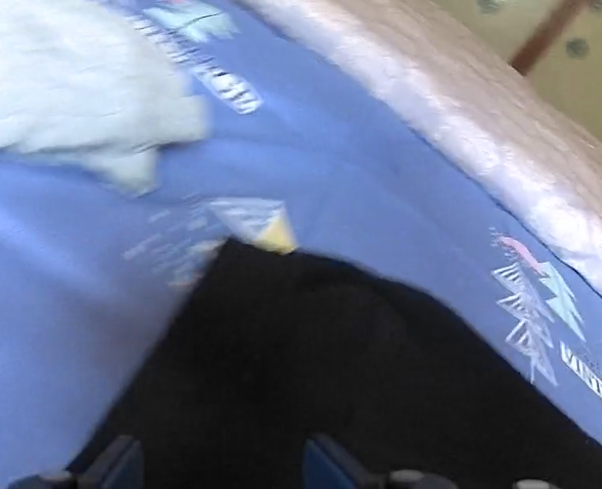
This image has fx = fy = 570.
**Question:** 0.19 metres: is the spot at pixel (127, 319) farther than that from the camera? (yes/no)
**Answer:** Yes.

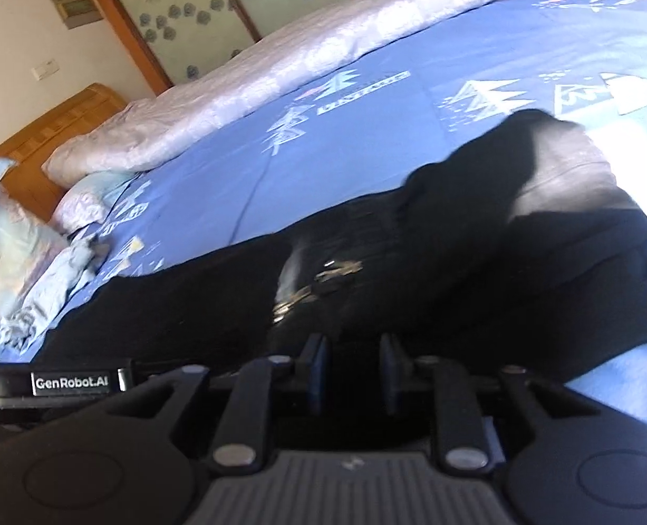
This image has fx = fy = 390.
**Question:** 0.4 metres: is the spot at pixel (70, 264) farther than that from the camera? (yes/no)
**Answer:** Yes.

